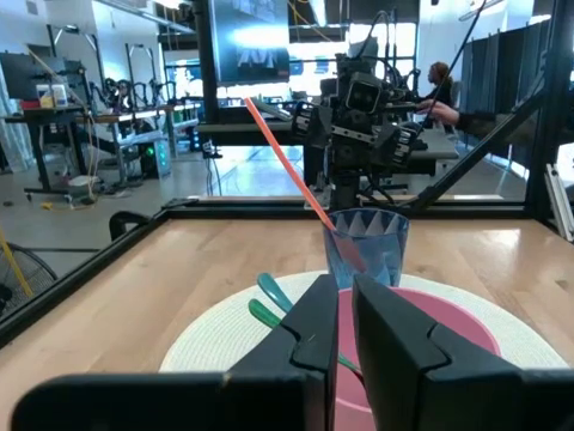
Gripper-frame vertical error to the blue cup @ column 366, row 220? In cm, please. Down: 9.3 cm
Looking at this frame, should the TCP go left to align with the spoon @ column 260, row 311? Yes
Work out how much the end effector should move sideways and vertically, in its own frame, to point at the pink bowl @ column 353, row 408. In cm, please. Right: 1.6 cm, down: 11.5 cm
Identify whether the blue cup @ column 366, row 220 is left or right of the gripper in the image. Right
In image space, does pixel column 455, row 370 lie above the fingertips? No
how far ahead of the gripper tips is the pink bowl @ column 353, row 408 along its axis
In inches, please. 2.7 in
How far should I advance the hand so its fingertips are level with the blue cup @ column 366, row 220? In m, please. 0.308 m
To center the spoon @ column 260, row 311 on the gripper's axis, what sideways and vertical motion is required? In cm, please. Left: 4.3 cm, down: 10.2 cm
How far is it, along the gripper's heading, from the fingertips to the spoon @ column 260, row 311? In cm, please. 14.2 cm
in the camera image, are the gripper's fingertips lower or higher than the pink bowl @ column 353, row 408 Higher
